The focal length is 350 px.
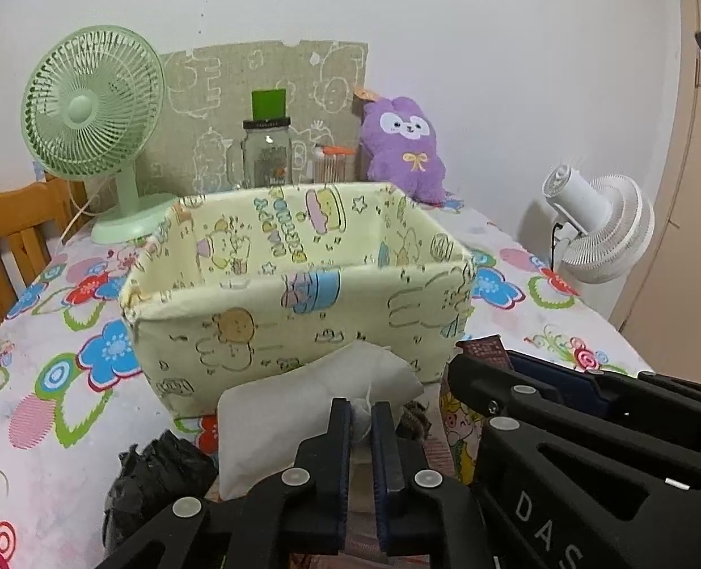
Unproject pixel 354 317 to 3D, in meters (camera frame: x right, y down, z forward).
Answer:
(0.002, 0.017, 0.180)

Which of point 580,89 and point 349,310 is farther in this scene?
point 580,89

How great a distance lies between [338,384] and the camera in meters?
0.15

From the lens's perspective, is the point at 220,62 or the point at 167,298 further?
the point at 220,62

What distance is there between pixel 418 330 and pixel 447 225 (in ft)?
1.08

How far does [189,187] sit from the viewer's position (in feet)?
1.95

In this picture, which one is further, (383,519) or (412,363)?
(412,363)

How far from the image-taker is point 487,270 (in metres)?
0.38

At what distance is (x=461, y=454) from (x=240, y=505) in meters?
0.11

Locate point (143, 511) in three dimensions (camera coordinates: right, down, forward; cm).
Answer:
(-9.3, 9.7, 10.9)

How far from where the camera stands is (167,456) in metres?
0.15

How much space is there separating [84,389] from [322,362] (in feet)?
0.67

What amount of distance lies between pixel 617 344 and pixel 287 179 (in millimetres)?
481

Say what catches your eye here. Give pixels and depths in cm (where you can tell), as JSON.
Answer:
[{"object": "white cloth pouch", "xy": [296, 405], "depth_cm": 13.9}, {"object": "floral-sheet bed", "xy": [47, 377]}, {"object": "green desk fan", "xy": [92, 110], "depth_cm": 29.5}, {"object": "crumpled black bag", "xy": [160, 476], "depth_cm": 13.2}, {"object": "yellow cartoon-print fabric bin", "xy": [296, 309], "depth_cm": 16.7}, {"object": "glass jar", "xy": [266, 153]}]

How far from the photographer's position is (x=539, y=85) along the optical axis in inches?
24.82

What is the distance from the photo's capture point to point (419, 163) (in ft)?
1.77

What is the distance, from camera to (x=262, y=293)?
0.515ft

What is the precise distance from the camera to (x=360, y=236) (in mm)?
314
